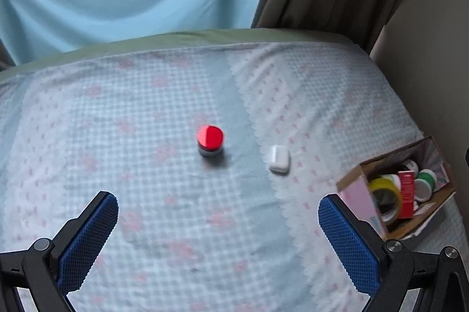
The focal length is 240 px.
If you average the pixel positions of the red cap @ (x=209, y=135) and the yellow tape roll, is the result to the left or right of the red cap @ (x=209, y=135)?
[A] right
[B] left
[A] right
Would turning the camera to the left make the yellow tape roll drift toward the edge of the frame?
[A] no
[B] yes
[B] yes
Using the usual image convention with the origin at the top-left corner, which has a smaller row index: the red cap @ (x=209, y=135) or the yellow tape roll?
[A] the yellow tape roll
[B] the red cap
[B] the red cap
